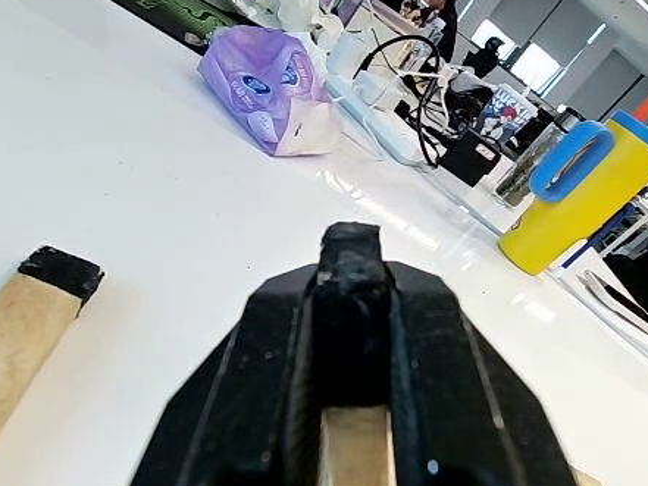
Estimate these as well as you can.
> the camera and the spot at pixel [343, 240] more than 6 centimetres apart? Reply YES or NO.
YES.
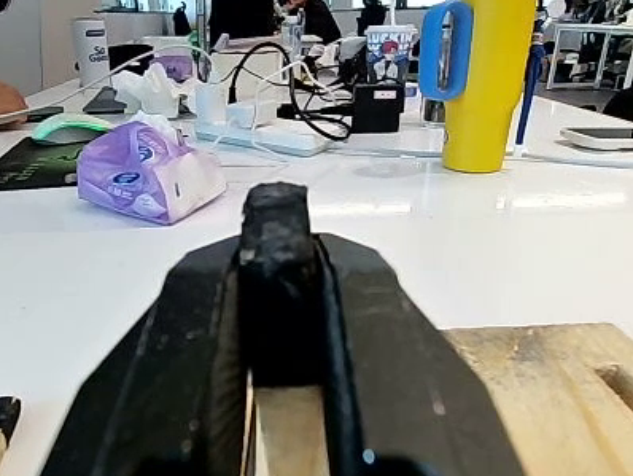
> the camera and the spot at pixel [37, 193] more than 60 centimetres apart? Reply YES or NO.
NO.
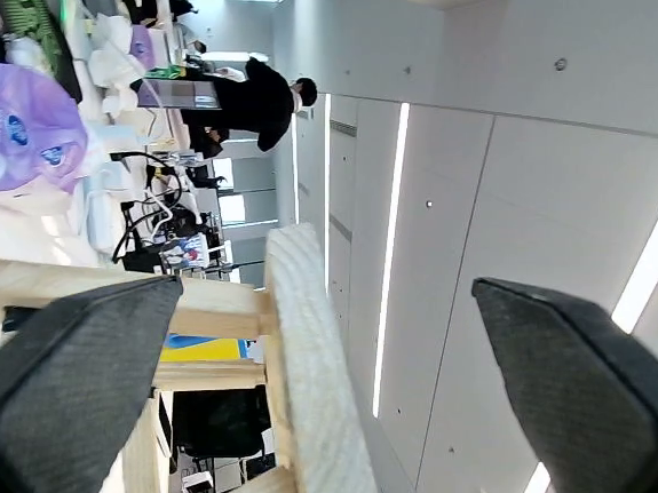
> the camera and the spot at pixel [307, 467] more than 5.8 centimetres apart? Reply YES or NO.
YES.
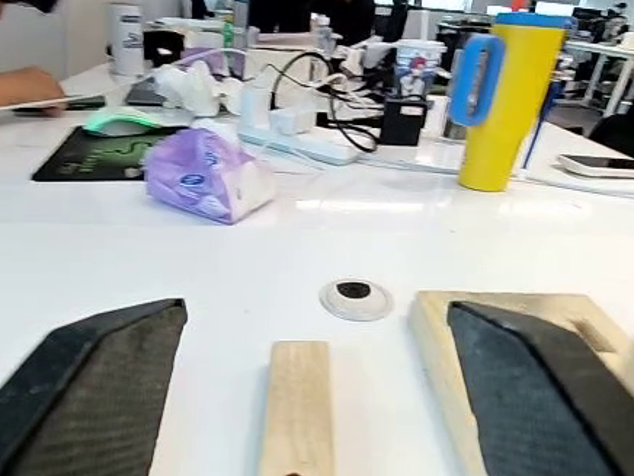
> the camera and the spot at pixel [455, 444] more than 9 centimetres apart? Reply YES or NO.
YES.
